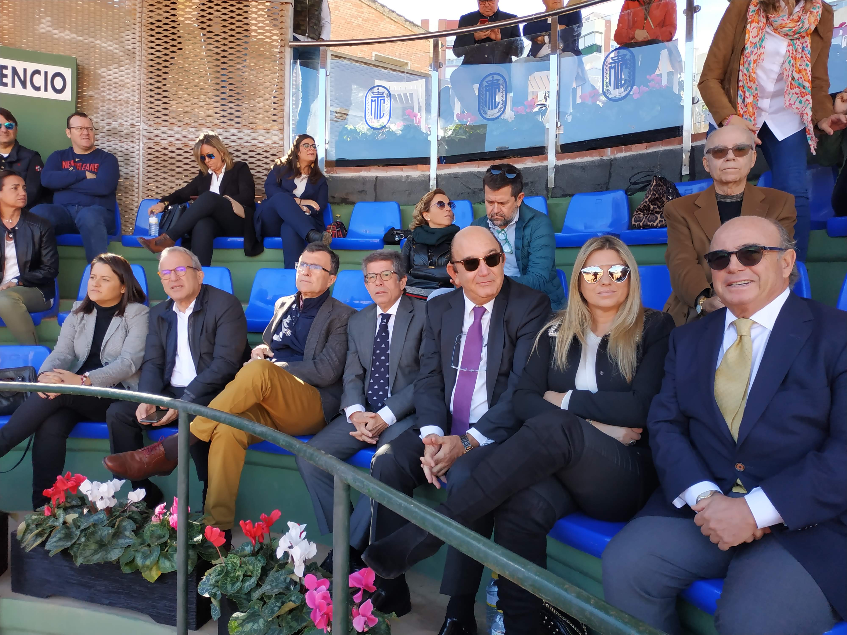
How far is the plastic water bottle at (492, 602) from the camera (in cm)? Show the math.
Edge pixels: (492, 572), (499, 634)
Physical span ≈ 19.2 cm
Span in pixels = √((499 − 492)² + (634 − 572)²) = 62 px
Focal length ≈ 670 px
Distance from the camera = focal length × physical span / span in pixels = 670 × 19.2 / 62 = 207.5 cm
